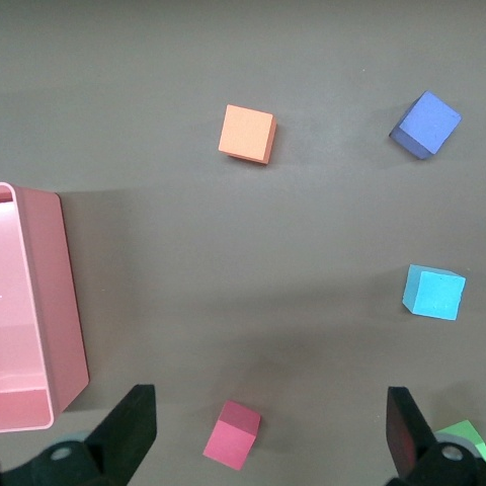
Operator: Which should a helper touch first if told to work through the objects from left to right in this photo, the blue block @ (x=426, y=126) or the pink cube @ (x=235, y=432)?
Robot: the pink cube
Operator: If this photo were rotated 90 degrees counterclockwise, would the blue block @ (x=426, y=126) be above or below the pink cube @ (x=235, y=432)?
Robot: above
